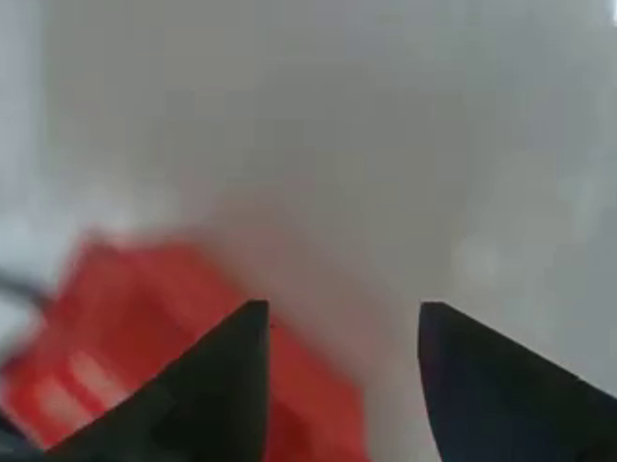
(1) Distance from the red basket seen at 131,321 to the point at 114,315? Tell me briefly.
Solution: Around 0.9 centimetres.
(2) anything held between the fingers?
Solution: No, there's nothing between the fingers.
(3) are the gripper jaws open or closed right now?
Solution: Open
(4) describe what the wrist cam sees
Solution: The view is blurry and mostly a plain light grey surface with soft reflections. A red plastic-looking object, possibly a basket or bin, sits at the lower left, partly cut off by the frame. Two dark gripper fingers come in from the bottom edge, and a dark thin shape shows at the left edge.
